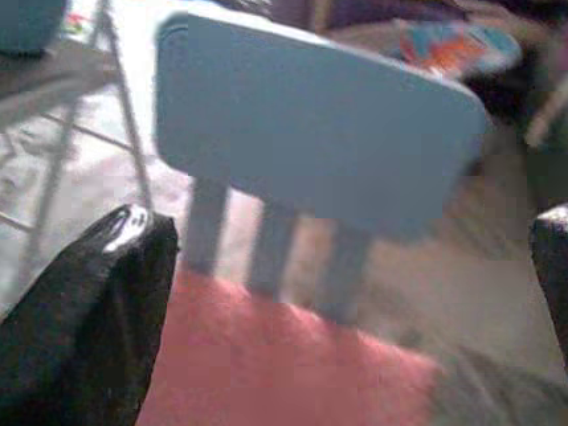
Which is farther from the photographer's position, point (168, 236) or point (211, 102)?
point (211, 102)

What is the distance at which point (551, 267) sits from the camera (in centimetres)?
9.7

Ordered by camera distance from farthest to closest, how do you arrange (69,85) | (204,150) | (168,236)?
(69,85), (204,150), (168,236)

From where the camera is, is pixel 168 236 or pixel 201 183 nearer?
pixel 168 236

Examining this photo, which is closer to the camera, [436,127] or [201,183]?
[436,127]

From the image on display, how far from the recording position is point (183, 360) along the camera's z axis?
0.550 meters

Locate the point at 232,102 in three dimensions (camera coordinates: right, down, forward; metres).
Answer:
(-0.054, -0.118, 0.573)

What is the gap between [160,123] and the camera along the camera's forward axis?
0.607 m

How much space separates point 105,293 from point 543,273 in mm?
80

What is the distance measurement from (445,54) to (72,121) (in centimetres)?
112.5

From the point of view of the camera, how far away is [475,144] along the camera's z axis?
0.516m

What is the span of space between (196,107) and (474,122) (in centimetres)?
29.1

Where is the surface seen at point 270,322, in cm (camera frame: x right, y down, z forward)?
(-1.4, 11.9, 59.9)

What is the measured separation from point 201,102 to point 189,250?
7.30 inches

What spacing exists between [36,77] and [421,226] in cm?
67.7

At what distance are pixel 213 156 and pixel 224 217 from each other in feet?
0.264

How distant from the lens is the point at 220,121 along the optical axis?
1.919 feet

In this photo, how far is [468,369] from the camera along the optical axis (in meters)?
1.022

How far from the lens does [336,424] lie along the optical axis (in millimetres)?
526

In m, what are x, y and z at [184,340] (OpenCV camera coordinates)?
(-0.101, 0.131, 0.566)

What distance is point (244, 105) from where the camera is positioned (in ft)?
1.873

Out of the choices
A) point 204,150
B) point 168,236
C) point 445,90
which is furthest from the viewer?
point 204,150

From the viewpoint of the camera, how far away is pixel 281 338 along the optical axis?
0.584 metres
